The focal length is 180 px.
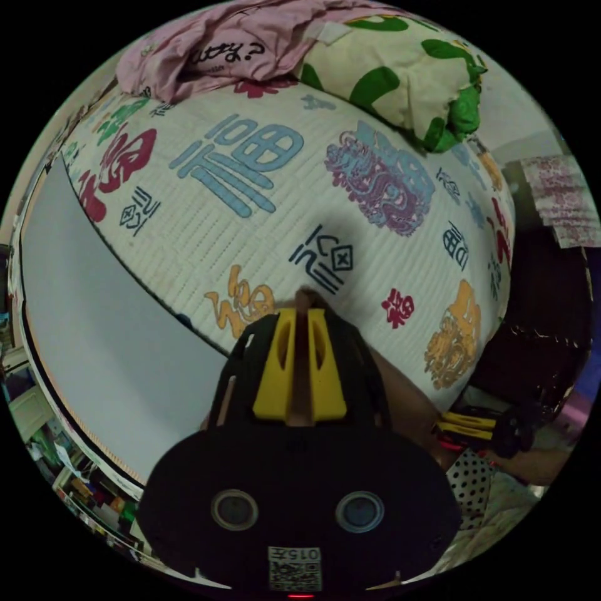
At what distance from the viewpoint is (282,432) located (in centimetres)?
5.0

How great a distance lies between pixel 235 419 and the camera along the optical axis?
5.8 centimetres

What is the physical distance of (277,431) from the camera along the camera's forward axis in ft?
0.17

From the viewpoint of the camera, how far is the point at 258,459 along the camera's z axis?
0.04 metres

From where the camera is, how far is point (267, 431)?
5.0cm

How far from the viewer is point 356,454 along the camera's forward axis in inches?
1.69

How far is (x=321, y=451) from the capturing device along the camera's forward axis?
44 millimetres

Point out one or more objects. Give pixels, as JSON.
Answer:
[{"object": "grey board", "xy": [81, 313]}]

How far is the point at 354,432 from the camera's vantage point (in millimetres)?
49
